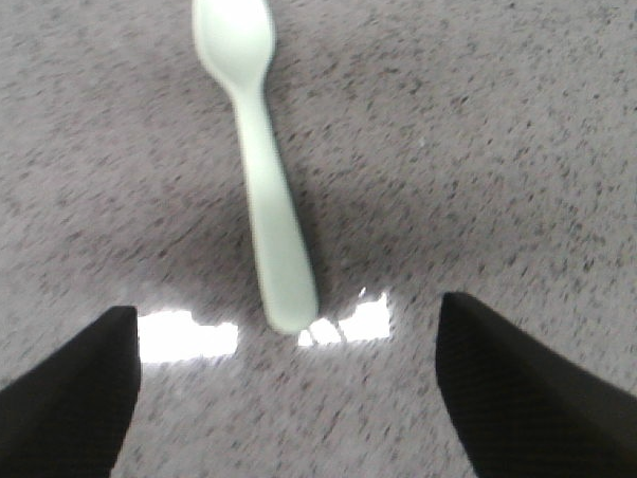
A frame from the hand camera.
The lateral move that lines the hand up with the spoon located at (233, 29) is 2.1 cm left.
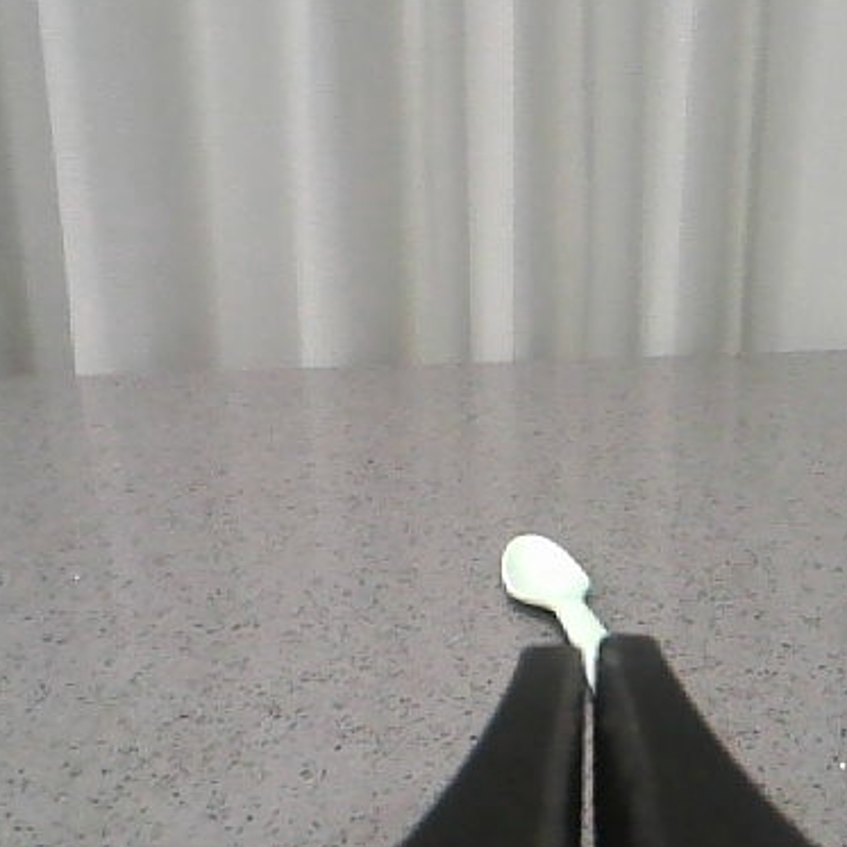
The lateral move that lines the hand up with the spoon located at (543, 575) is 1.0 cm left.
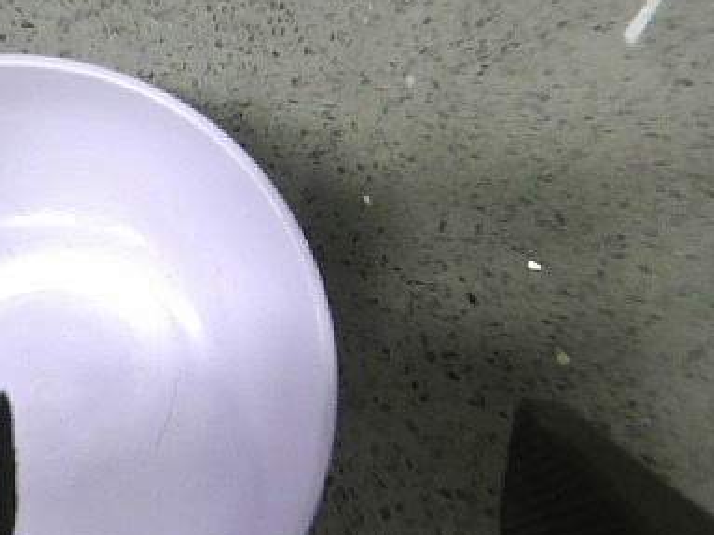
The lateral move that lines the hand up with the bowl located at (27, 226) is 5.8 cm left.
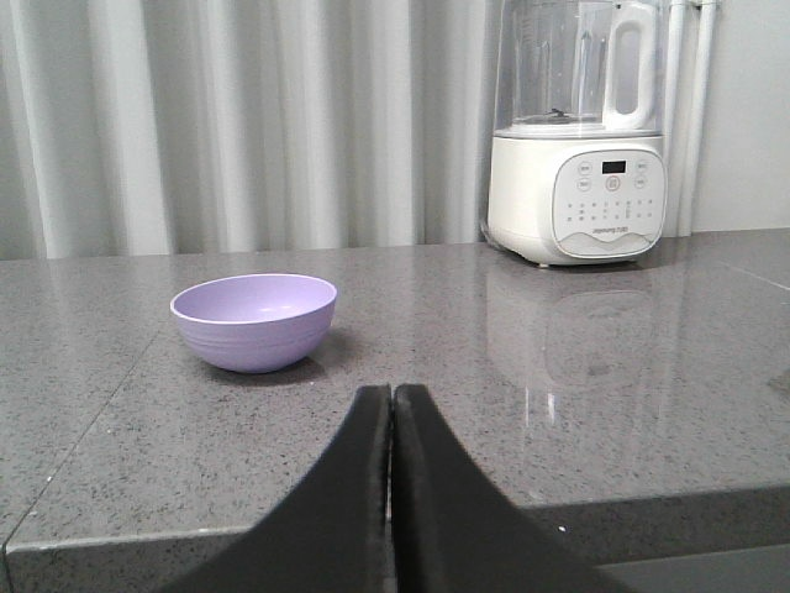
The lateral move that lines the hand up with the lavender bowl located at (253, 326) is 9.8 cm left.
